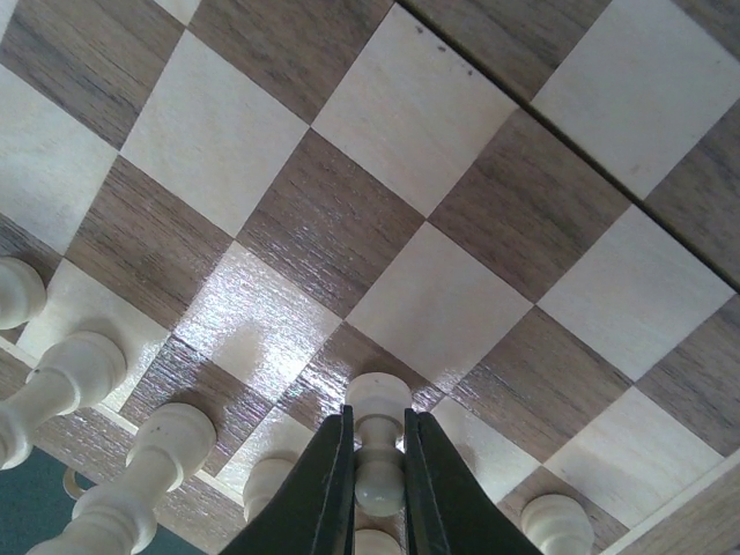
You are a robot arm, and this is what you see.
From the surface at (190, 512), how far is the surface at (486, 199) (millimeters)?
Roughly 115 mm.

For this image, determine the depth of the surface at (572, 479). In millimeters, please.
Roughly 111 mm.

camera to the surface at (190, 512) distance pls
In millimeters, please.
Roughly 126 mm.

Work out how far the surface at (513, 409) is from the camera's viewpoint. In millimeters, please.
Roughly 107 mm.

What depth does the camera see the surface at (235, 67) at (millimeters)?
Roughly 89 mm.

